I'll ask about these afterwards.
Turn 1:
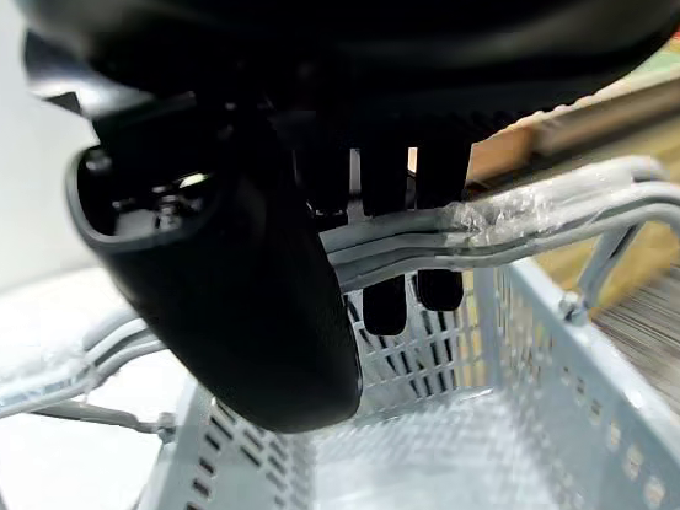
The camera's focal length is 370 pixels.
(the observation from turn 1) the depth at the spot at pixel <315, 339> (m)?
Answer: 0.075 m
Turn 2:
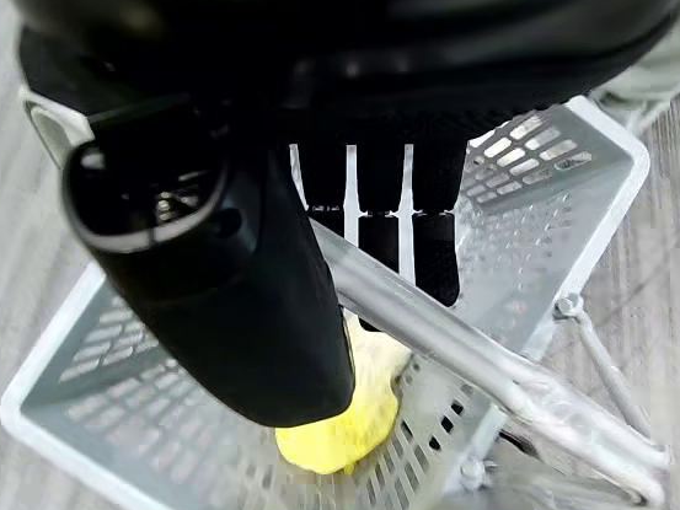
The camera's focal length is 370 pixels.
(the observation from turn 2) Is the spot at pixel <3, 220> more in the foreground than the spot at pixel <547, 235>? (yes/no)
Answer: no
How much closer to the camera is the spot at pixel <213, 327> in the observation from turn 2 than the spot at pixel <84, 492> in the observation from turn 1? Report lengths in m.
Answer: 0.372 m
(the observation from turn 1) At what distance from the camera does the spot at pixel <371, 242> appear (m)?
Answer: 0.094 m
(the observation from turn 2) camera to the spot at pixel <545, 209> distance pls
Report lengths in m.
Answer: 0.320 m
